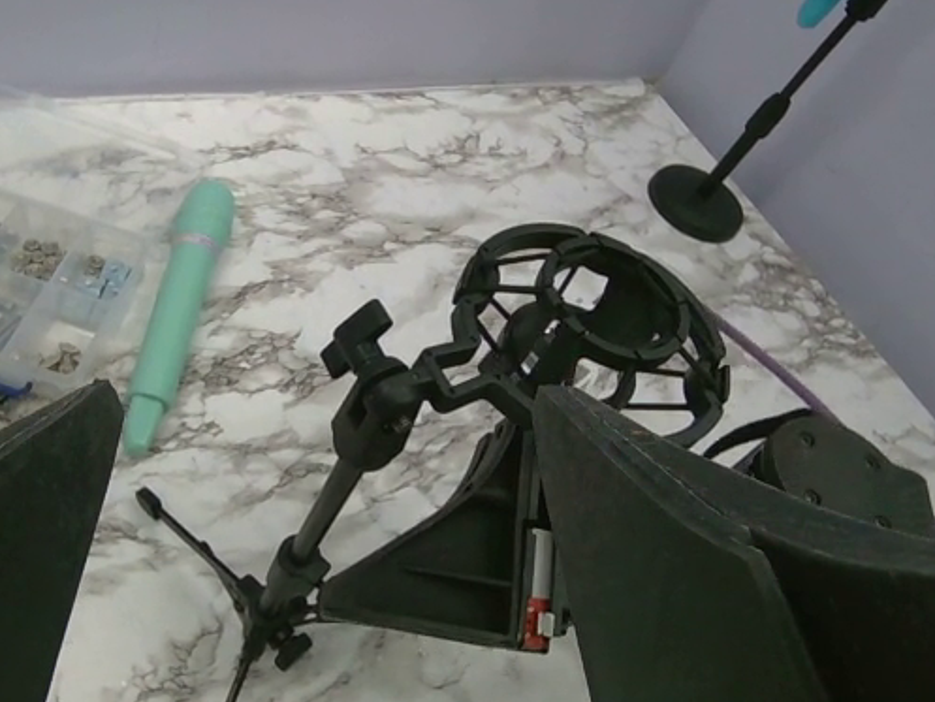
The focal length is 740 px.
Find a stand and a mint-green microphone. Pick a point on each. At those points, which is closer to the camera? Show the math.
Stand: at (693, 200), depth: about 81.0 cm
Mint-green microphone: at (204, 215), depth: about 57.5 cm
Comparison: 57.5 < 81.0
Answer: mint-green microphone
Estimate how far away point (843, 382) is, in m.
0.714
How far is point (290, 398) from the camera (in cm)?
54.6
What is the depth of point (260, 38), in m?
0.708
